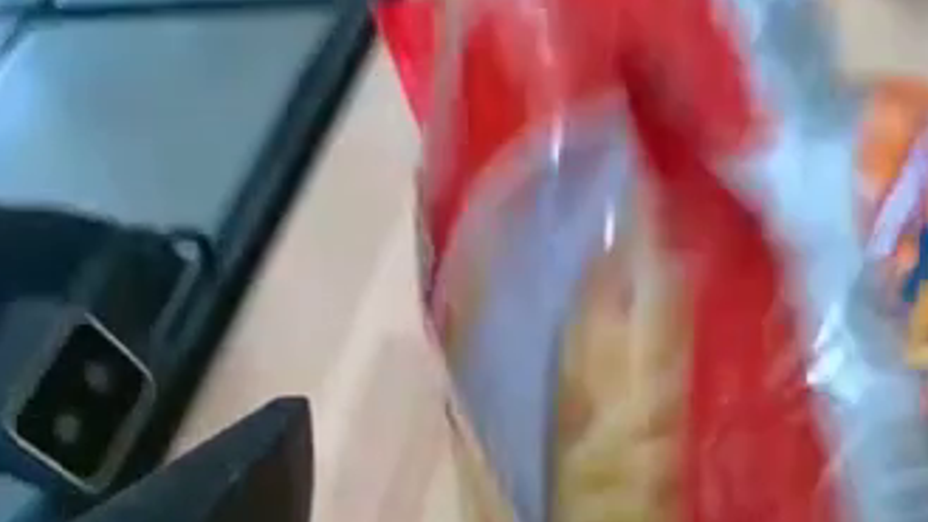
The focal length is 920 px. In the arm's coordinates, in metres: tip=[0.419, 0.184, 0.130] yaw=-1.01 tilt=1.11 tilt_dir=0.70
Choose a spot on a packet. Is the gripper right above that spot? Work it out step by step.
Packet: pixel (652, 489)
Where the gripper would land: (551, 444)
Gap right in the picture ≈ 0.012 m
Gap up in the picture ≈ -0.023 m
Picture right, in the arm's axes = (cos(yaw), sin(yaw)) = (cos(-1.01), sin(-1.01)) = (0.532, -0.847)
Picture up, in the arm's axes = (-sin(yaw), cos(yaw)) = (0.847, 0.532)
Move = gap right * picture right + gap up * picture up = 0.012 * (0.532, -0.847) + (-0.023) * (0.847, 0.532) = (-0.013, -0.022) m
New position = tip + move = (0.419, 0.184) + (-0.013, -0.022) = (0.406, 0.162) m
Length of the move = sqrt((-0.013)^2 + (-0.022)^2) = 0.026 m
Lined up (within 0.02 m)? 0.026 >= 0.02, so no
